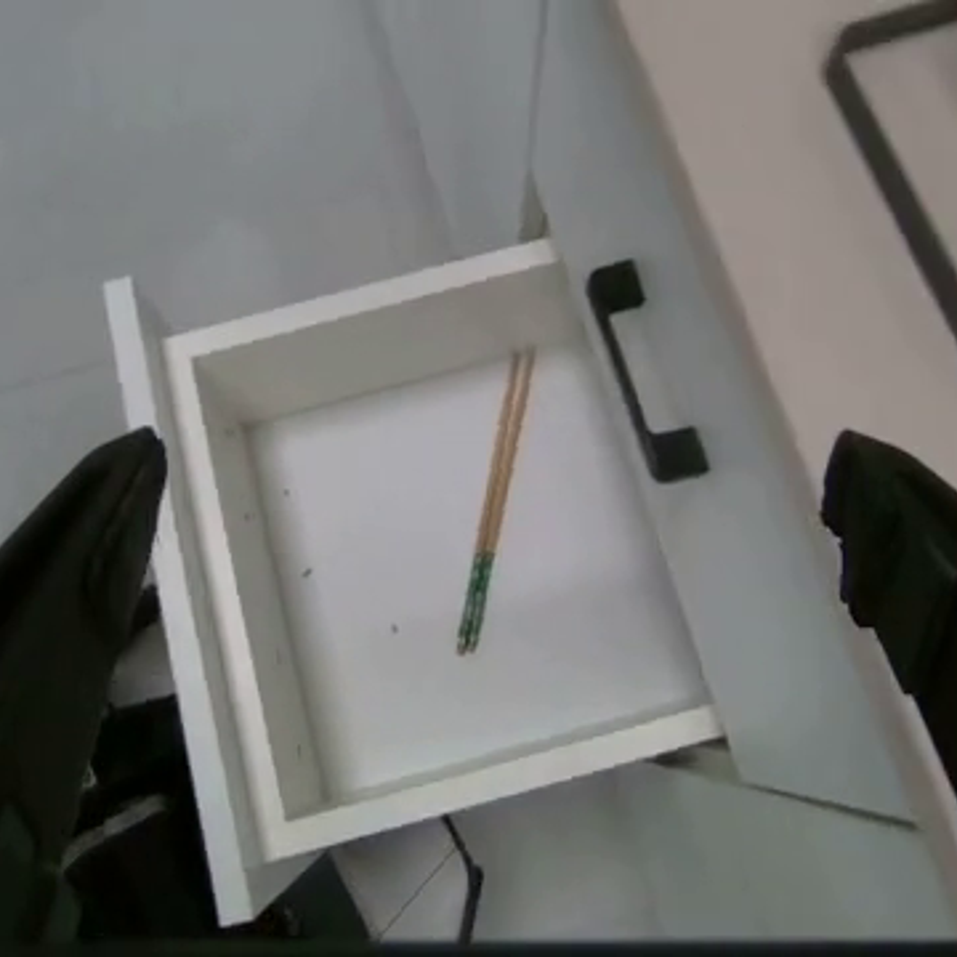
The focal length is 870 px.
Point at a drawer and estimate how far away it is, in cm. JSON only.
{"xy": [317, 402], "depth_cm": 69.6}
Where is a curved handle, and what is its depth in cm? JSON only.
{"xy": [676, 463], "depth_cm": 38.2}
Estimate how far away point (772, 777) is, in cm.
39.7
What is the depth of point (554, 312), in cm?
64.2
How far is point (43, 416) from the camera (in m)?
1.138
